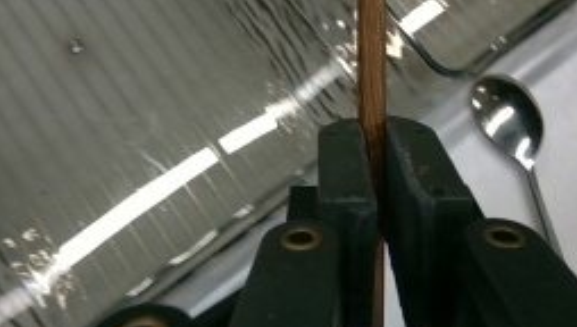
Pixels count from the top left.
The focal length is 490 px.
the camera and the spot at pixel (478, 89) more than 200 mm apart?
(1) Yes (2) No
1
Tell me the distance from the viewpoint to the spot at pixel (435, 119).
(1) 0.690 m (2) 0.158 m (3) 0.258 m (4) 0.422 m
3
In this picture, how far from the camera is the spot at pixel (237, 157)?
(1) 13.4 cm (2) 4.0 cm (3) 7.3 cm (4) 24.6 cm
4
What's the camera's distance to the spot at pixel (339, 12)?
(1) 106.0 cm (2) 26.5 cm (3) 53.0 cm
2
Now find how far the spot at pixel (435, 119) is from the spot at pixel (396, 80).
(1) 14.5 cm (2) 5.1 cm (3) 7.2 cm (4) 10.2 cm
2
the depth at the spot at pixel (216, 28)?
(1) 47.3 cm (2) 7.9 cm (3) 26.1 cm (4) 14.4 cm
3
